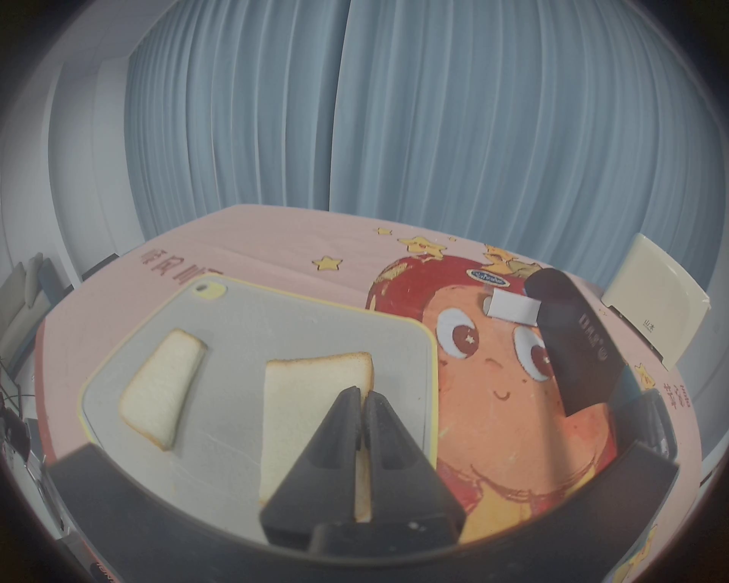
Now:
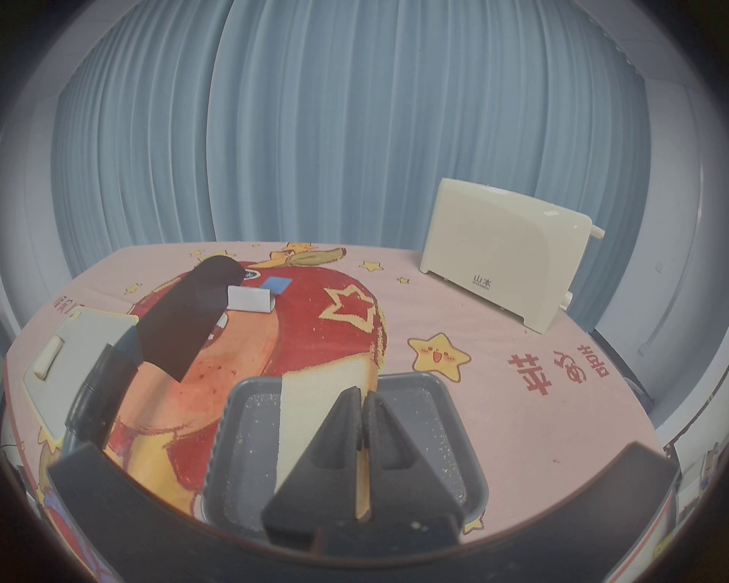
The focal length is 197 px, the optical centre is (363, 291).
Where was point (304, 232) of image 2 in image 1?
[428, 224]
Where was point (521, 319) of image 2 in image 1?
[661, 358]
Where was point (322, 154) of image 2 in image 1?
[465, 147]
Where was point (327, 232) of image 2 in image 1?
[451, 227]
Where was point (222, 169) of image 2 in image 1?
[348, 141]
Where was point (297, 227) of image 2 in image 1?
[424, 216]
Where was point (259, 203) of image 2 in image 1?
[385, 184]
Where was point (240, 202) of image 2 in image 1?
[363, 179]
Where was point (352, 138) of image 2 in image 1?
[497, 138]
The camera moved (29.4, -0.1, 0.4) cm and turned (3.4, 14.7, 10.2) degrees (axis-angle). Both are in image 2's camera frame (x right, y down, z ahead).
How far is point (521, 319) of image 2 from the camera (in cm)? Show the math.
Match in image 1: (661, 358)
Lens distortion: too large to triangulate
Estimated depth ≈ 23.3 cm
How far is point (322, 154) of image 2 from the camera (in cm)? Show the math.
Match in image 1: (465, 147)
Lens distortion: too large to triangulate
Estimated depth ≈ 70.7 cm
